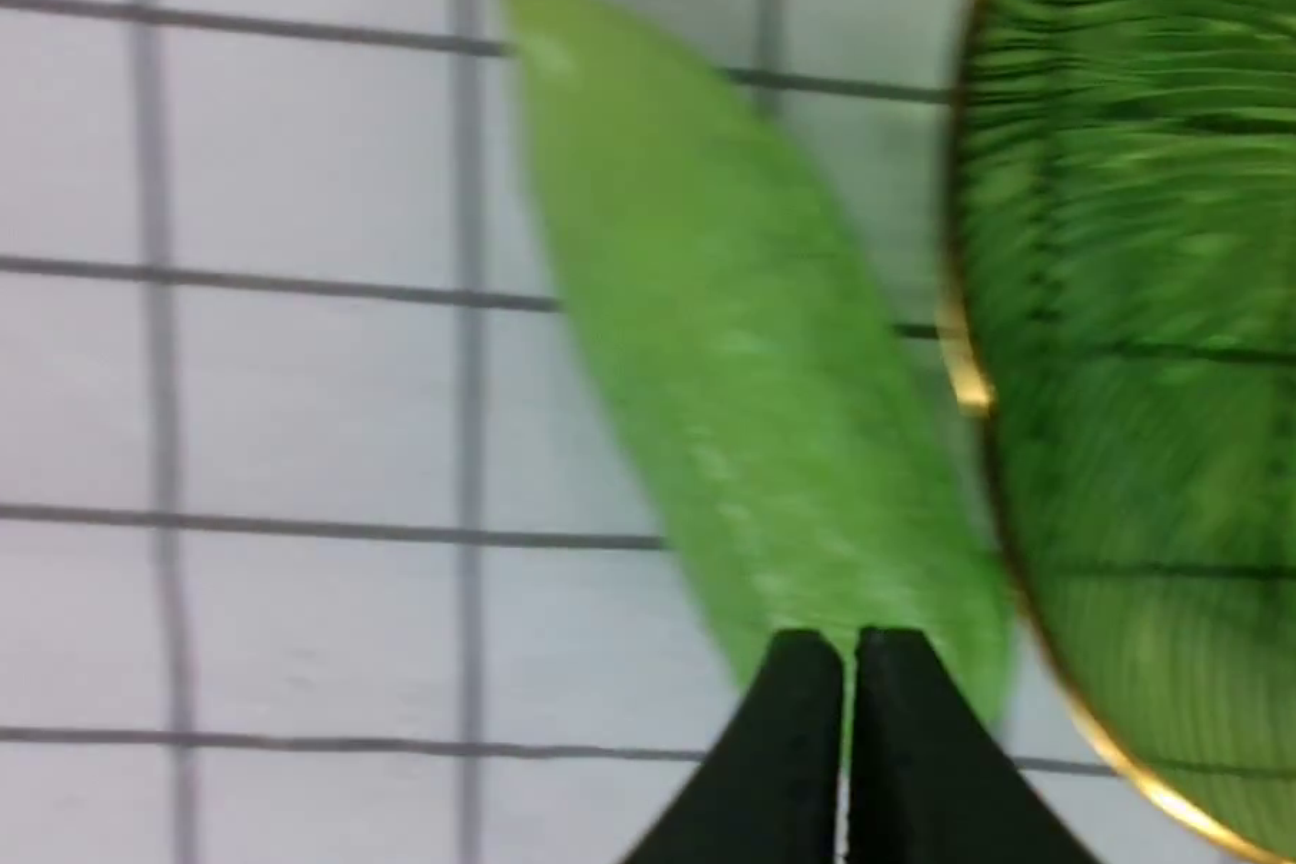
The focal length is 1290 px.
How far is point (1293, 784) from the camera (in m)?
0.220
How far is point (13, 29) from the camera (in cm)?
19.3
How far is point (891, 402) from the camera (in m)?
0.200
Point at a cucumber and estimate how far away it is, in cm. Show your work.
Location: (727, 311)
Opposite edges: (609, 419), (880, 292)
Apparent size = √((880 - 609)² + (419 - 292)²) = 299 px
Real size ≈ 4.7 cm
Distance = focal length × real size / apparent size = 1290 × 4.7 / 299 = 20.3 cm
